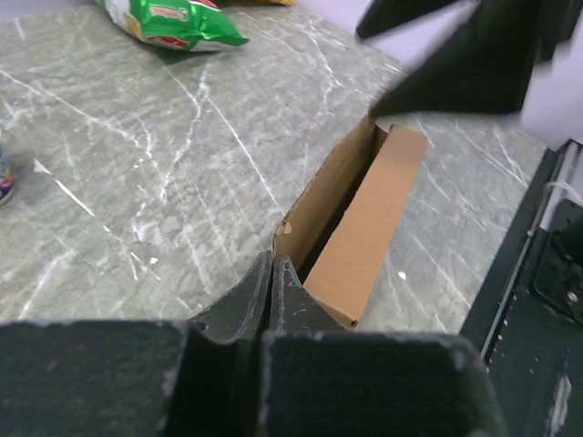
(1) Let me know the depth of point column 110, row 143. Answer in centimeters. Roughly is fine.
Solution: About 40 cm.
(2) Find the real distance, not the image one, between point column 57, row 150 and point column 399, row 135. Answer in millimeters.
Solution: It comes to 348 mm.
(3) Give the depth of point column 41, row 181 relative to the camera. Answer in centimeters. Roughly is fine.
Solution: 35 cm or so.
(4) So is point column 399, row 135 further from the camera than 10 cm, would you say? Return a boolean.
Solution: True
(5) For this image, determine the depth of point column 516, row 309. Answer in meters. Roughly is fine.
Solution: Somewhere near 0.37 m.
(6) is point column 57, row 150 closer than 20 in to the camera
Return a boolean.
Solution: True
